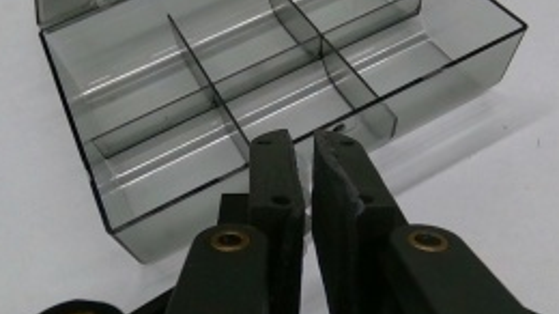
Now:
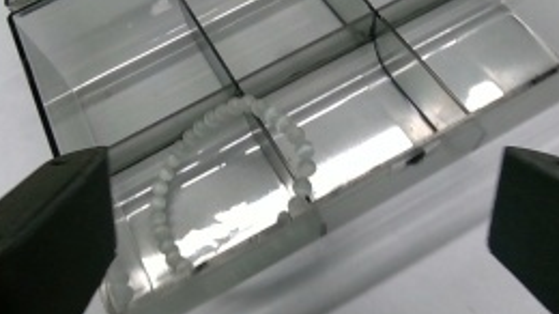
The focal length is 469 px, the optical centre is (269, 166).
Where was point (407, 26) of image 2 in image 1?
[348, 49]
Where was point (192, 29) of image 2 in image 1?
[182, 49]
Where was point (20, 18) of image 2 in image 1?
[48, 34]
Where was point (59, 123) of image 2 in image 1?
[75, 109]
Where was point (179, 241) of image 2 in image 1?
hidden
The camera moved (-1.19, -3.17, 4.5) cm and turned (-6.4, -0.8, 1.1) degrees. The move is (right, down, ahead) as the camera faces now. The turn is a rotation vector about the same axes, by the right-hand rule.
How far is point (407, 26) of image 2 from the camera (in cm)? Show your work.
Same point in image 1: (348, 49)
Lens distortion: small
Corrected for the turn = (348, 49) rotated by (6.4, 0.8, -1.1) degrees = (355, -11)
Parallax in x = 355 - 407 = -52 px
Pixels from centre = 355 - 269 = 86 px
Depth = (focal length · move right - pixels from centre · move ahead) / parallax = (469 · (-1.19) - 86 · 4.5) / (-52) = (-558.11 - 387) / (-52) = -945.11 / (-52) = 18.2 cm
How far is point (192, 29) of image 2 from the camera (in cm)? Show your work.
Same point in image 1: (182, 49)
Lens distortion: small
Corrected for the turn = (182, 49) rotated by (6.4, 0.8, -1.1) degrees = (183, -6)
Parallax in y = -6 - 29 = -35 px
Pixels from centre = -6 - 166 = -172 px
Depth = (focal length · move down - pixels from centre · move ahead) / parallax = (469 · (-3.17) - (-172) · 4.5) / (-35) = (-1486.73 - (-774)) / (-35) = -712.73 / (-35) = 20.4 cm
